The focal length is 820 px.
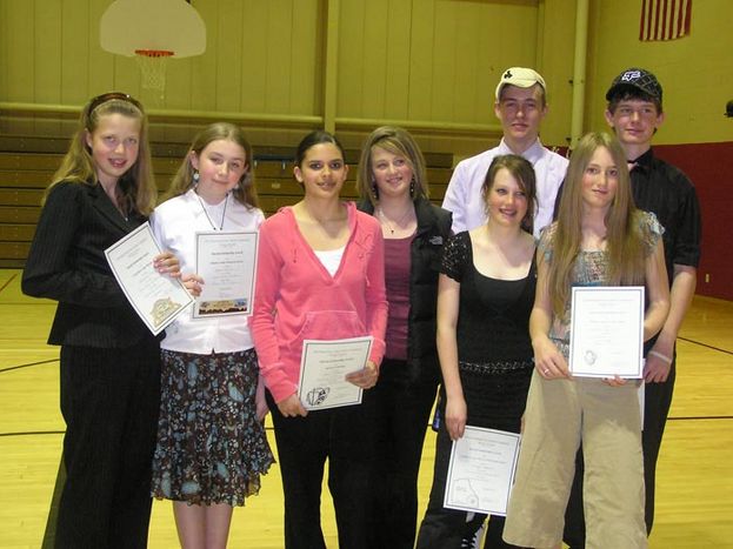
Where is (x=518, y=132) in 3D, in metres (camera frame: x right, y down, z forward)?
(0.65, -0.61, 3.50)

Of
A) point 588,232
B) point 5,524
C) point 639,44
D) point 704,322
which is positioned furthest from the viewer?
point 639,44

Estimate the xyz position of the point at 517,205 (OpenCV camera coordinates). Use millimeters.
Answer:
(530, -244, 2885)

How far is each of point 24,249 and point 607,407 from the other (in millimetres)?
12503

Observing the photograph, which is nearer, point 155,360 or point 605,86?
point 155,360

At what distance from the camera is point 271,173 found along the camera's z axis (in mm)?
13773

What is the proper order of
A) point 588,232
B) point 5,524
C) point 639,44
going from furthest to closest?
point 639,44, point 5,524, point 588,232

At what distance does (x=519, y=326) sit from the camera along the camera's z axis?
2863mm

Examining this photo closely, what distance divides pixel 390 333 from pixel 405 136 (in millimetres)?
752

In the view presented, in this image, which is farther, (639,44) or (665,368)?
(639,44)

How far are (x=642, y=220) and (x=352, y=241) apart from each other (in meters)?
0.99

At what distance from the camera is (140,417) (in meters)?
2.79

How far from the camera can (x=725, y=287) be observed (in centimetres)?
1127

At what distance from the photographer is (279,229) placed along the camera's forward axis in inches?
113

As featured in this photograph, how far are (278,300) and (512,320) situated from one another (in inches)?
32.4

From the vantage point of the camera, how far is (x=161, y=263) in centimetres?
267

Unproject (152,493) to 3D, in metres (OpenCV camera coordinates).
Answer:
(-0.75, 0.76, 2.86)

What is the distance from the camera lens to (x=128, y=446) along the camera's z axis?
9.16 feet

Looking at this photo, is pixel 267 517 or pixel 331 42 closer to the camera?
pixel 267 517

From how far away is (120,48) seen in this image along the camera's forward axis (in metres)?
11.4

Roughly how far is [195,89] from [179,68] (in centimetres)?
43

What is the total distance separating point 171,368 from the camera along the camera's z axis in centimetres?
285

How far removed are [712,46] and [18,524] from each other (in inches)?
430
